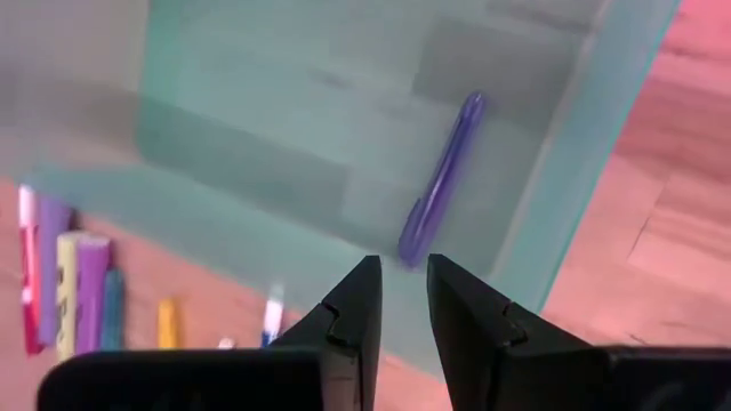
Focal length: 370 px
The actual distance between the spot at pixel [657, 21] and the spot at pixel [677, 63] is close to 19 millimeters.
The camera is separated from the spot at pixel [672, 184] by 155 millimeters.
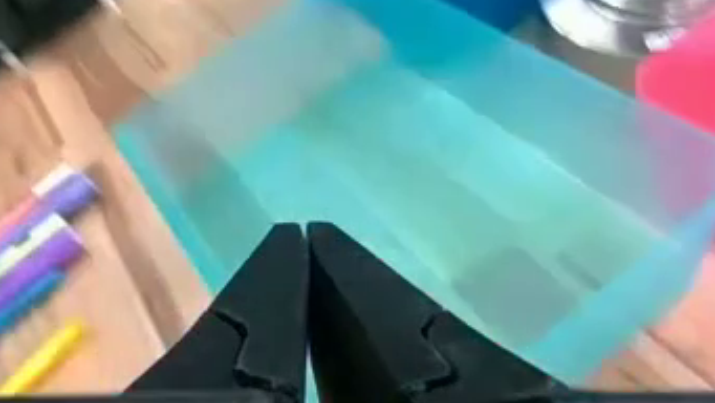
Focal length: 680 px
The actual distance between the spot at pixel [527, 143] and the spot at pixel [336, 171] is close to 105 millimeters.
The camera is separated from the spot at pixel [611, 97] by 290 millimeters.
